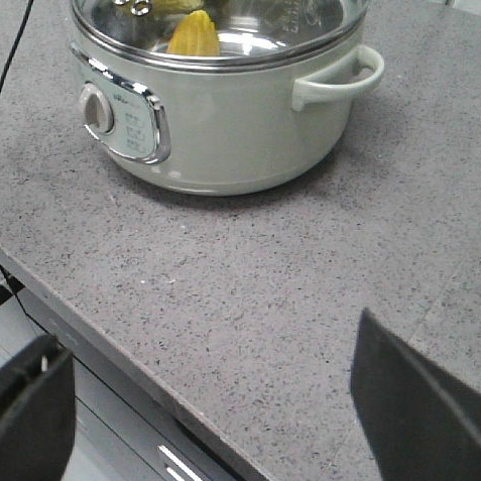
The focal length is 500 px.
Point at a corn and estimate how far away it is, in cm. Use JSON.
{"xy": [196, 34], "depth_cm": 44.1}
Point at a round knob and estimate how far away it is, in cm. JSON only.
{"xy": [95, 106], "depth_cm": 37.7}
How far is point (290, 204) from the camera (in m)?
0.43
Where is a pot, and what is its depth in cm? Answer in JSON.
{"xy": [236, 121], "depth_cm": 35.3}
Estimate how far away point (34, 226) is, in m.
0.42
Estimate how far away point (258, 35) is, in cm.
51.4
